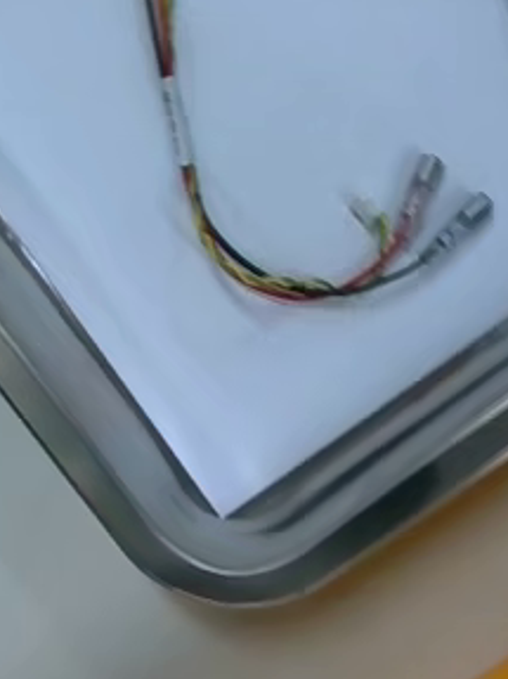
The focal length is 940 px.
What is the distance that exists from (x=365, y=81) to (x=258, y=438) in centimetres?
9.9

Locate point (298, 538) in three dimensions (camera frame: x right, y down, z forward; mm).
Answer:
(12, 53, 246)

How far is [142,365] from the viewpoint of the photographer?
0.882 ft

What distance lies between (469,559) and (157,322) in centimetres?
11.2

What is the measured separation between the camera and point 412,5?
263mm

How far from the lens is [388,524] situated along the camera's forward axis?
23.8cm

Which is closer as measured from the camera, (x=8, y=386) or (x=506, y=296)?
(x=8, y=386)

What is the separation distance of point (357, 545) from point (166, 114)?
5.03 inches

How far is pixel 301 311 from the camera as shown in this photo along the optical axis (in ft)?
0.871

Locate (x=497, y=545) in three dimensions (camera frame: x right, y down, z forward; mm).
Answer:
(70, 59, 268)

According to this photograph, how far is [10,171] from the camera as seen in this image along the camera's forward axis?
271 mm

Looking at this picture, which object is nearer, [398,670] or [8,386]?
[8,386]

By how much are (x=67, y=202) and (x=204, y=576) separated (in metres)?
0.112

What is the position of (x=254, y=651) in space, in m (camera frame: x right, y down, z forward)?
(0.000, 0.094, 0.273)

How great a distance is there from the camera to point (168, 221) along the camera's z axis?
26.8cm

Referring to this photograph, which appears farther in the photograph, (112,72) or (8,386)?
(112,72)

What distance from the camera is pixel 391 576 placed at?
0.270 m

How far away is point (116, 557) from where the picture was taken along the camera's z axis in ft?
0.901

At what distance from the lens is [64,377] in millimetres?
251

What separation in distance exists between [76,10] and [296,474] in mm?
141

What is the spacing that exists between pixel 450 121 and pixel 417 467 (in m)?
0.092
